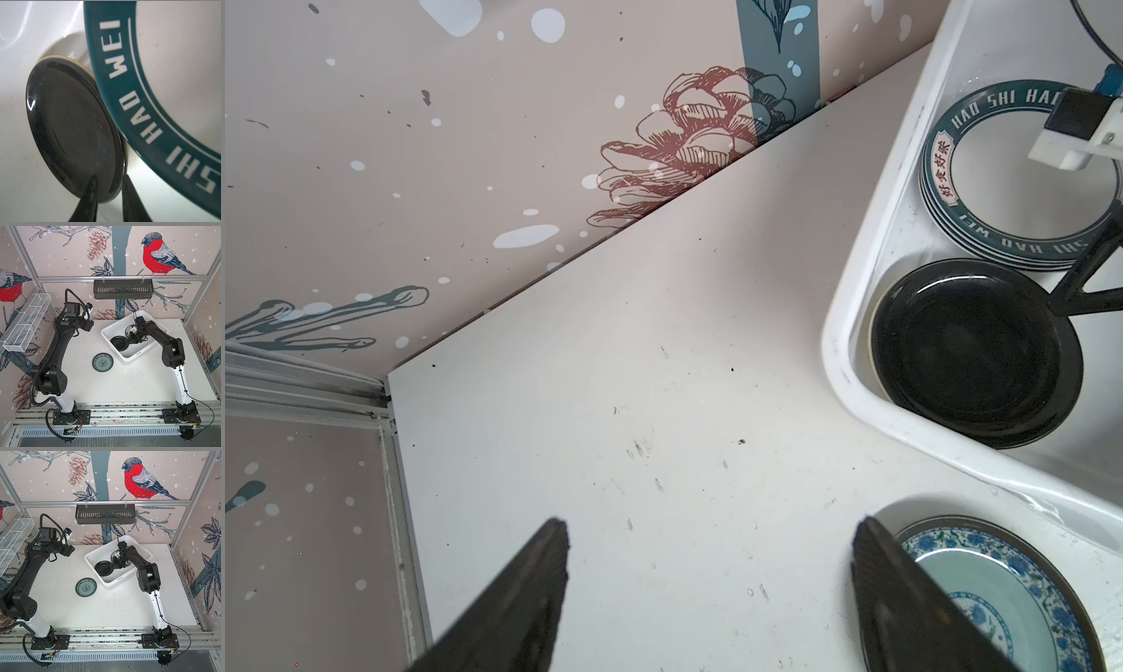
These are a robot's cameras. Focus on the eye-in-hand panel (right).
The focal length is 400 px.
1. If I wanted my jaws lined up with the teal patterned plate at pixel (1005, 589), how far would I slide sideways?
Estimate: 22.1 cm to the right.
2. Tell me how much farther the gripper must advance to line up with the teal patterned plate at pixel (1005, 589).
11.2 cm forward.
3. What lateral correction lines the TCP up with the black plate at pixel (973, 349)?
Roughly 22.9 cm to the right for the black plate at pixel (973, 349).
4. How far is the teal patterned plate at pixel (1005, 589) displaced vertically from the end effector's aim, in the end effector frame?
21.8 cm down in the wrist view.
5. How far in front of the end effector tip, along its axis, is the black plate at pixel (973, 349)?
Looks like 22.4 cm.
